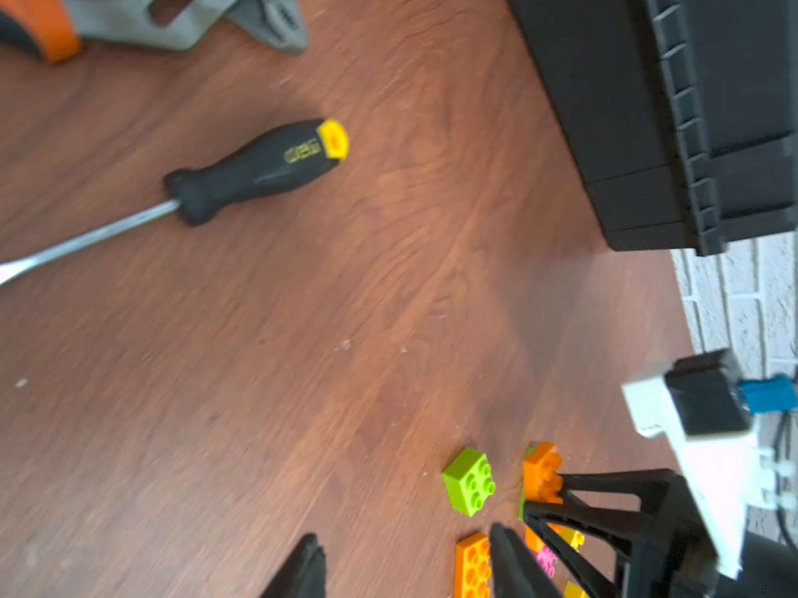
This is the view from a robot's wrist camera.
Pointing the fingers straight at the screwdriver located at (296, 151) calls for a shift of 5.5cm to the left and 7.8cm up.
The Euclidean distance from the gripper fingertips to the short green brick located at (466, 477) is 18.9cm.
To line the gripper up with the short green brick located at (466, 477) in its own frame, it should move 3.9cm to the right and 12.7cm down.
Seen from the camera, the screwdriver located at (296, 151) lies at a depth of 17.6cm.
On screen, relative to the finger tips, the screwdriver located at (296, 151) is higher.
